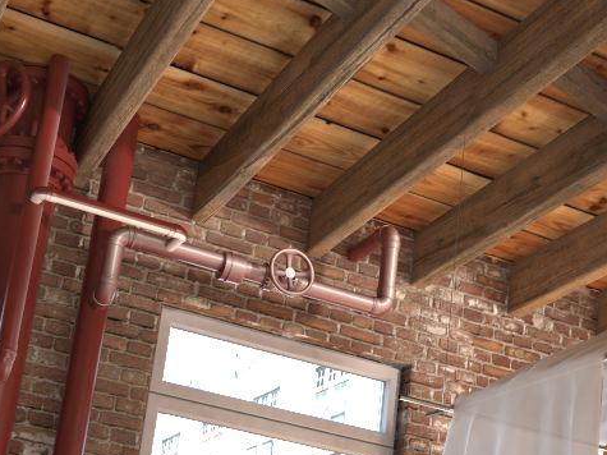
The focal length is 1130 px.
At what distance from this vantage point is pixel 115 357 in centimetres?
477

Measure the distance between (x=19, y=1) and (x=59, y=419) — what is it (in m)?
1.58

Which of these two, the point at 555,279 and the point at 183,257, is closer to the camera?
the point at 183,257

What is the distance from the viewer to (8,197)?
4.48 metres

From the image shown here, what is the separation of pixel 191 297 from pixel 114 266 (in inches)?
24.4

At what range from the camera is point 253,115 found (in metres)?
4.73

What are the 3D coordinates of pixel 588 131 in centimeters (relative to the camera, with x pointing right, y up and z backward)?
(113, 38, -463)

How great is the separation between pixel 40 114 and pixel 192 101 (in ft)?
2.14

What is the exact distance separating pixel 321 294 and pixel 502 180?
0.97 m

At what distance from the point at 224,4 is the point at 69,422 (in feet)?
5.50

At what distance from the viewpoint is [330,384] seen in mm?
5310

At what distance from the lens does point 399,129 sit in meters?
4.83

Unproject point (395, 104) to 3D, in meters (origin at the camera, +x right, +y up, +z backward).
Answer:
(0.37, 0.49, -4.71)

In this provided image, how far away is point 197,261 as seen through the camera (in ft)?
15.3

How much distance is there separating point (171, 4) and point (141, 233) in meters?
1.00

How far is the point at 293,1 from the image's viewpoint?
4.19 metres

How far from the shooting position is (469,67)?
4.44 meters

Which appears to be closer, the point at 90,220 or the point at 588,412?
the point at 588,412

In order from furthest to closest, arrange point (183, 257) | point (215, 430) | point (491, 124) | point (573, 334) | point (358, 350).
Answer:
point (573, 334) → point (358, 350) → point (215, 430) → point (183, 257) → point (491, 124)

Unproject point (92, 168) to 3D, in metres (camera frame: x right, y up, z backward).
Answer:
(-0.89, 0.25, -4.80)

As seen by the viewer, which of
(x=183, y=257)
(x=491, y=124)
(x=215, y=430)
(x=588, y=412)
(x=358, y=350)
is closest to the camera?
(x=588, y=412)

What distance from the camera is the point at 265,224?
5.32 m

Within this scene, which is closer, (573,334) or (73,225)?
(73,225)
